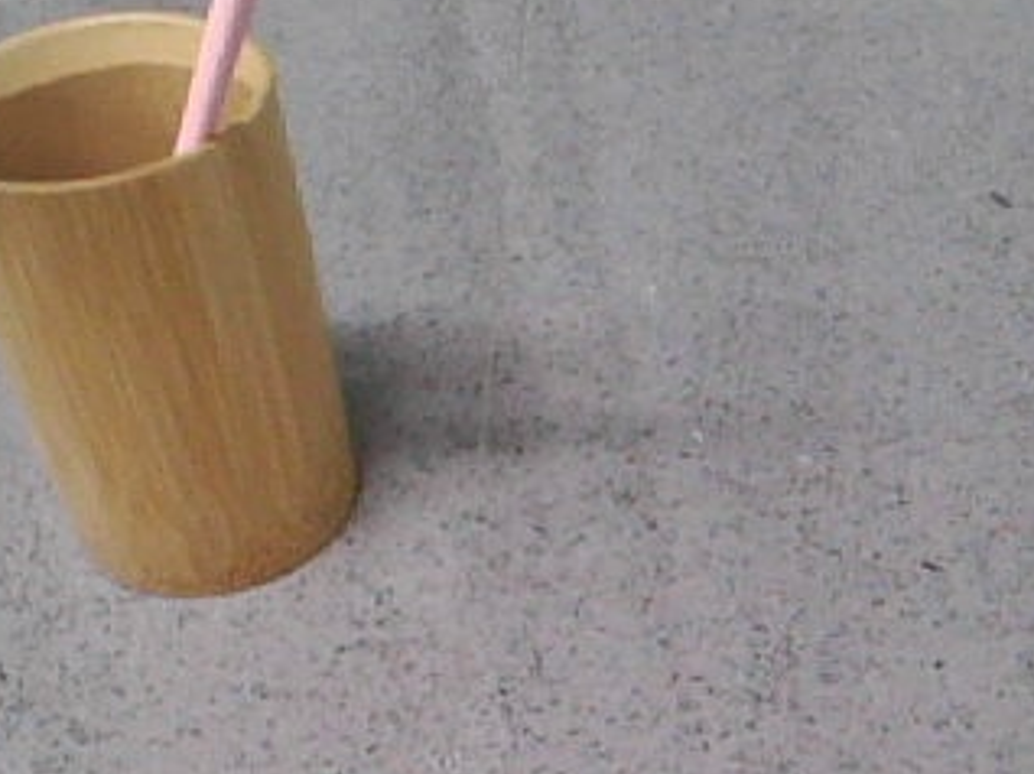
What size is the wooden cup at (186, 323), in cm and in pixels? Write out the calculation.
Actual size ~ 14.5 cm
Edge pixels: (53, 26), (293, 563)
Apparent size = sqrt((293 - 53)**2 + (563 - 26)**2) = 588 px
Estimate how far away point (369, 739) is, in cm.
38.8
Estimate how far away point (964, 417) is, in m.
0.458
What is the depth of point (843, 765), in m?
0.373
